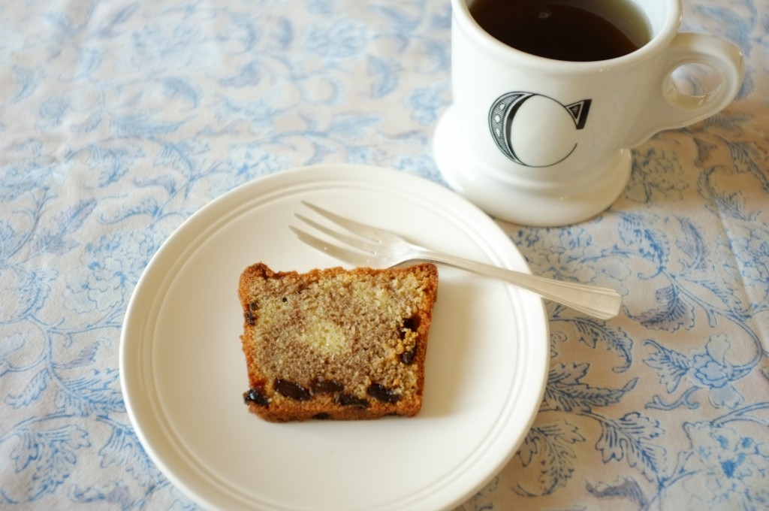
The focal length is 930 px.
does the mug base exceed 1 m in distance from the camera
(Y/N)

N.

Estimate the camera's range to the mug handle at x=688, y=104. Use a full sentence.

Looking through the camera, the mug handle at x=688, y=104 is about 0.394 m away.

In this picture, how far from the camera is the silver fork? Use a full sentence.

The silver fork has a depth from the camera of 0.397 m.

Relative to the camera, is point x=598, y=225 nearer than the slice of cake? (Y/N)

N.

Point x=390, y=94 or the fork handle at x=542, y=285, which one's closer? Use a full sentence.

Between point x=390, y=94 and the fork handle at x=542, y=285, the nearer to the camera turns out to be the fork handle at x=542, y=285.

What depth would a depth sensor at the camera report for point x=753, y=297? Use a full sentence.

The camera's distance to point x=753, y=297 comes out to 0.400 m.

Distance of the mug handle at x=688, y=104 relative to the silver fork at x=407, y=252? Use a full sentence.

The estimated distance from the mug handle at x=688, y=104 to the silver fork at x=407, y=252 is 0.135 m.

